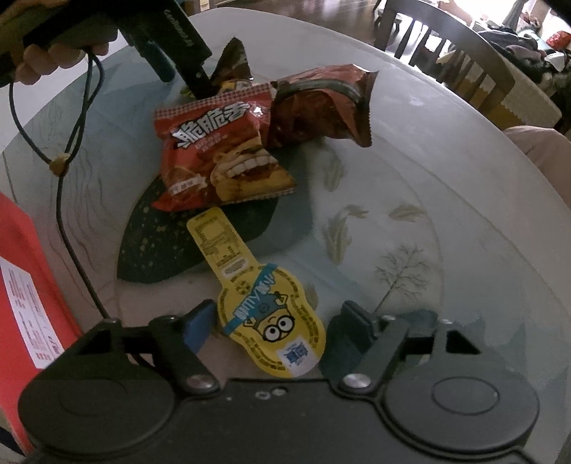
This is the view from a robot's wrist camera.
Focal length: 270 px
> Which is the closer of the two, the point at 172,118 or the yellow pack at 273,321?
yellow pack at 273,321
> Say the depth of the point at 434,198. Measure in m.
0.20
> How far does the camera sit from the point at 280,190 in m?
0.17
> What's the camera's distance to the point at 254,317 in m?
0.15
> What depth does the camera see the point at 79,283 at in m?
0.16
> Looking at this photo, what's the depth of the point at 331,262 in m?
0.17
